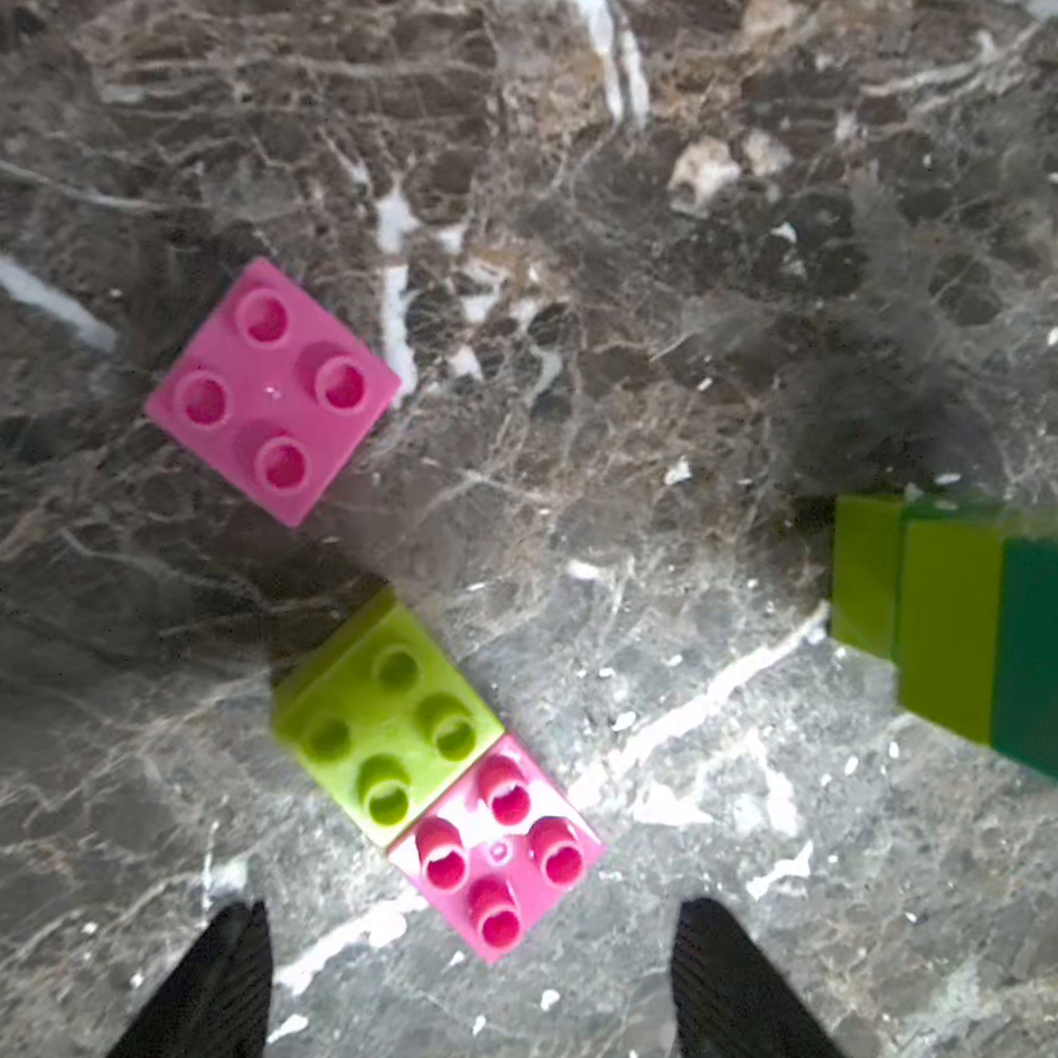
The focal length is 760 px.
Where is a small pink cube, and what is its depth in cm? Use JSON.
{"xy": [271, 398], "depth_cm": 12.8}
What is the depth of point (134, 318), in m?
0.141
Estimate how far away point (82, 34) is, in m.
0.135
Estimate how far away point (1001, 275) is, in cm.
17.6
